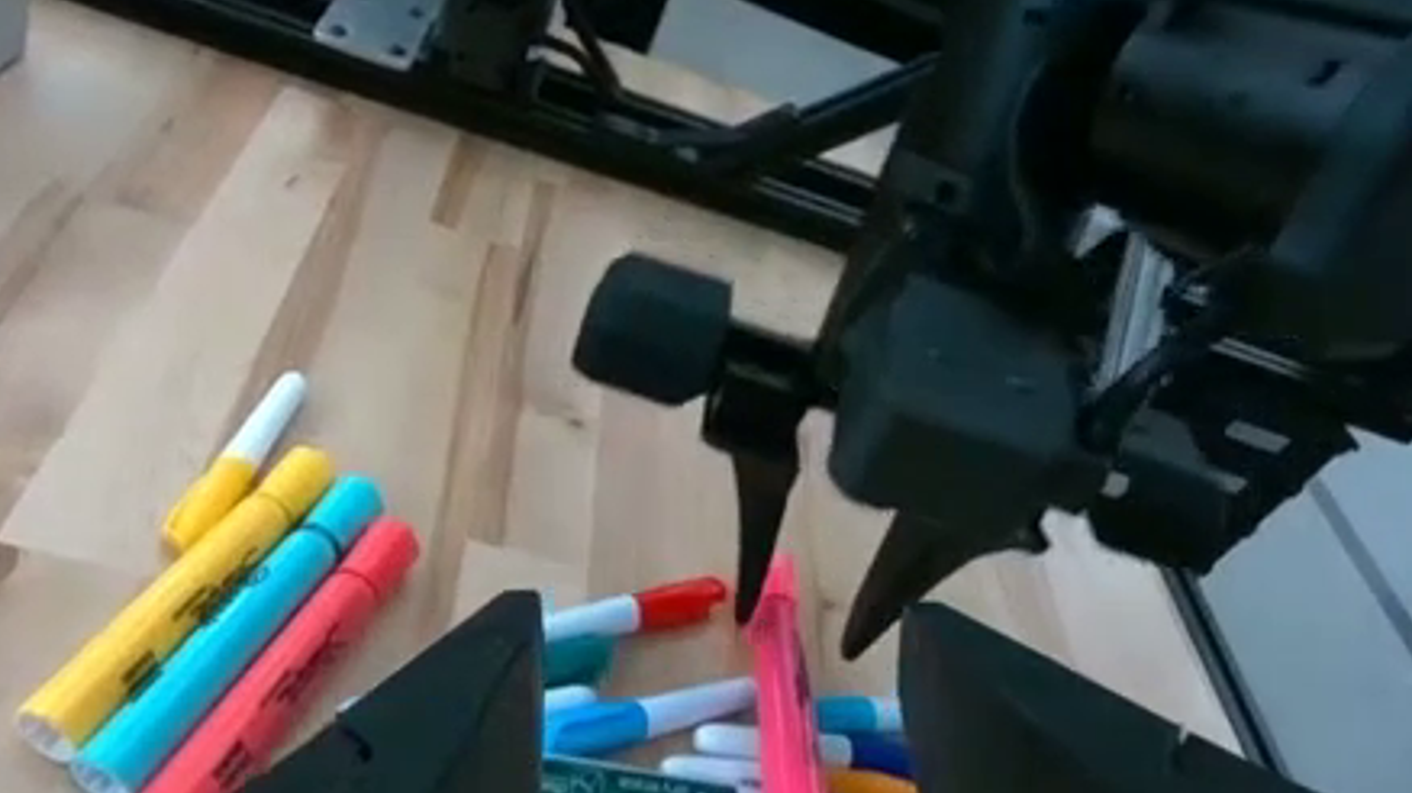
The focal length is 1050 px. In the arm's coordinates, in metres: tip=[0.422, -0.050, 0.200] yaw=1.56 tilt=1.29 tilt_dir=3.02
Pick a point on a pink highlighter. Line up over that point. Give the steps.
Pink highlighter: pixel (788, 717)
Where the gripper would land: below the image
Gap right in the image ≈ 0.089 m
Gap up in the image ≈ 0.125 m
Image right, in the arm's axes = (cos(yaw), sin(yaw)) = (cos(1.56), sin(1.56)) = (0.011, 1.000)
Image up, in the arm's axes = (-sin(yaw), cos(yaw)) = (-1.000, 0.011)
Move = gap right · image right + gap up · image up = 0.089 · (0.011, 1.000) + 0.125 · (-1.000, 0.011) = (-0.124, 0.090) m
Target = tip + move = (0.422, -0.050) + (-0.124, 0.090) = (0.298, 0.040) m
Length of the move = √((-0.124)² + 0.090²) = 0.153 m
Lined up to begin with (within 0.02 m)? 0.153 ≥ 0.02, so no
